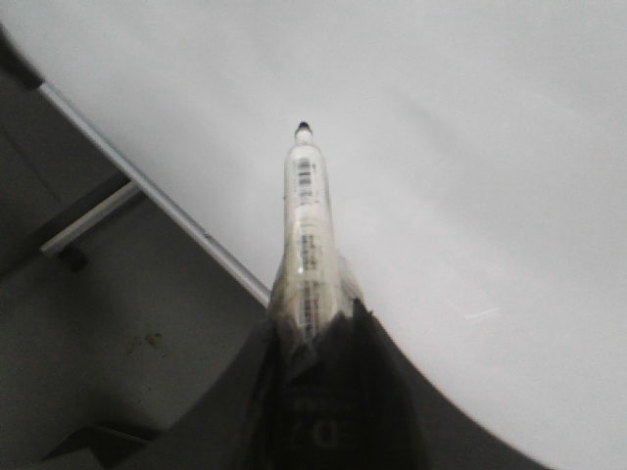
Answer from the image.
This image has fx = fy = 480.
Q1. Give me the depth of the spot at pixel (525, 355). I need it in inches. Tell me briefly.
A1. From the lens, the spot at pixel (525, 355) is about 11.5 in away.

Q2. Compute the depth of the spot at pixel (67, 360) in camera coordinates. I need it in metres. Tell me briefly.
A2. Measured from the camera, the spot at pixel (67, 360) is 1.072 m away.

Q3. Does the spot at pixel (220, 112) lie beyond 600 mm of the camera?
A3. no

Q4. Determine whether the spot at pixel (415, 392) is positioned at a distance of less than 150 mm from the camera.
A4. yes

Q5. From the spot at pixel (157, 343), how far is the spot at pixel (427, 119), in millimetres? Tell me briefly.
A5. Going straight from the spot at pixel (157, 343) to the spot at pixel (427, 119) covers 949 mm.

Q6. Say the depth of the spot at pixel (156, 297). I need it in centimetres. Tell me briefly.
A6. Along the camera's viewing axis, the spot at pixel (156, 297) is 114.5 cm out.

